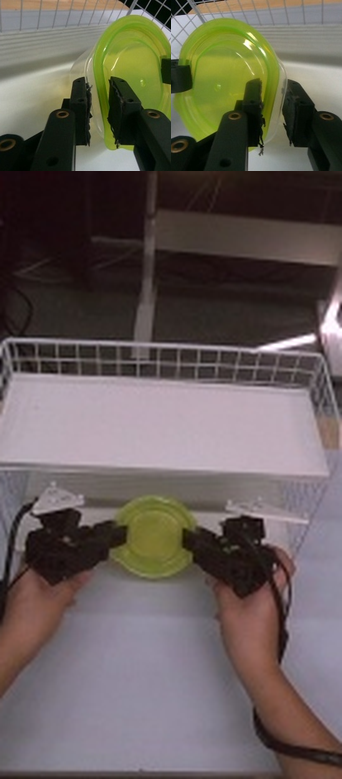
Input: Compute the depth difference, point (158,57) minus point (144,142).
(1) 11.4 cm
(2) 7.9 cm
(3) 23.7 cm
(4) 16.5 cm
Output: (2)
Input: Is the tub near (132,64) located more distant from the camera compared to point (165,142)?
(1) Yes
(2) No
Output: (1)
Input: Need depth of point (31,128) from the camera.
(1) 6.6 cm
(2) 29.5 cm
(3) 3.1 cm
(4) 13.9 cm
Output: (4)
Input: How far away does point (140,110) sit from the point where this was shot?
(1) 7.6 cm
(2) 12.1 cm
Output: (1)
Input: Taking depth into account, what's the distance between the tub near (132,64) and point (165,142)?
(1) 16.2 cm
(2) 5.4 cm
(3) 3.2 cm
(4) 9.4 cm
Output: (4)
